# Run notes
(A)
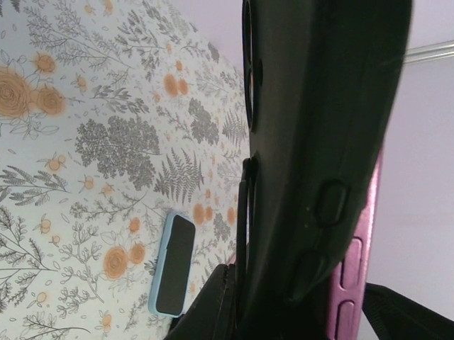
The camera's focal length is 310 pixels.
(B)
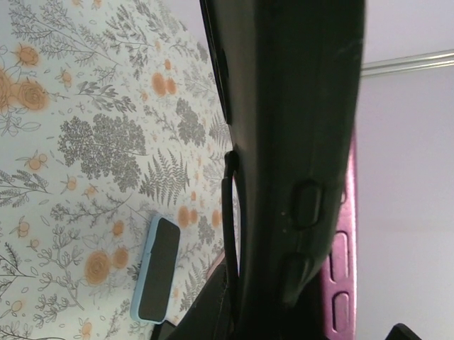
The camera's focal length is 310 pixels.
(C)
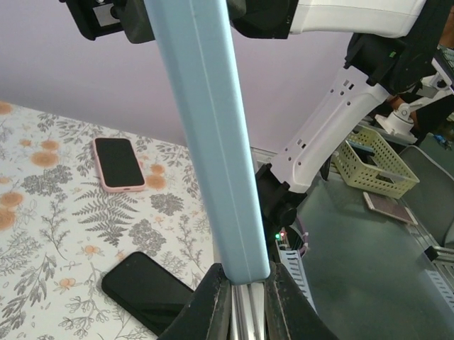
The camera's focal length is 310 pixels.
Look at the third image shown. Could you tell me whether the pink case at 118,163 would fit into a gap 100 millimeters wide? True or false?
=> True
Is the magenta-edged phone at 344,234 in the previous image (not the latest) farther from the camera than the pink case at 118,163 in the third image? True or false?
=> False
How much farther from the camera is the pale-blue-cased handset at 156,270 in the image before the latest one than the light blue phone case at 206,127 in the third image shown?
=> 393 millimeters
